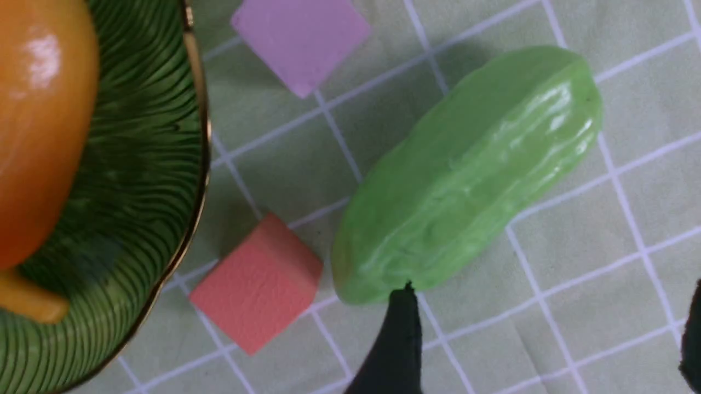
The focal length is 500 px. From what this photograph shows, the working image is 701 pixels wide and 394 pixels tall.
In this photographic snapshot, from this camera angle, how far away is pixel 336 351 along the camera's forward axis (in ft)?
0.784

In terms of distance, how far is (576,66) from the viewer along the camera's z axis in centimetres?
16.6

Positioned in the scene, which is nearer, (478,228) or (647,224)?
(478,228)

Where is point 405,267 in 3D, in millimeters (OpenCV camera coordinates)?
(16, 22, 180)

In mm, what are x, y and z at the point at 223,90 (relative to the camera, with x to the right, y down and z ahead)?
(-59, -49, 212)

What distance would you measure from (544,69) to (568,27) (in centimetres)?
4.5

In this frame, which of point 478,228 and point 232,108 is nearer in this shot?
point 478,228

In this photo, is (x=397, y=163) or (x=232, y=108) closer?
(x=397, y=163)

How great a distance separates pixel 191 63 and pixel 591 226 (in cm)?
17.5

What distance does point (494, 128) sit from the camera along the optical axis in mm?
164

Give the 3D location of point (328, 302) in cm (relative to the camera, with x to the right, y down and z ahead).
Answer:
(-1.6, 4.5, 23.3)

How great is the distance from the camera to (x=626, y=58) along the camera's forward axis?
19.9cm

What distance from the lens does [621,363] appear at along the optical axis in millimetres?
233

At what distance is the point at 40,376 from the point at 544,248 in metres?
0.222

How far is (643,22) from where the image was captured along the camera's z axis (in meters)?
0.195

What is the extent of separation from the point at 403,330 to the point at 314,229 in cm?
13.4

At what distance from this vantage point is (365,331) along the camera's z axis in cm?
23.5

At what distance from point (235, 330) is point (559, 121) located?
0.473ft

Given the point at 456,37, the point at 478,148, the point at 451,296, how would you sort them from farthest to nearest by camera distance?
the point at 451,296 → the point at 456,37 → the point at 478,148

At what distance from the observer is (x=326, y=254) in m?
0.227

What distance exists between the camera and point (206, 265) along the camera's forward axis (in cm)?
23.2

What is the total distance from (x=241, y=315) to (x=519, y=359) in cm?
13.1

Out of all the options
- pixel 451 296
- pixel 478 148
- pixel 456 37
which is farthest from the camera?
pixel 451 296
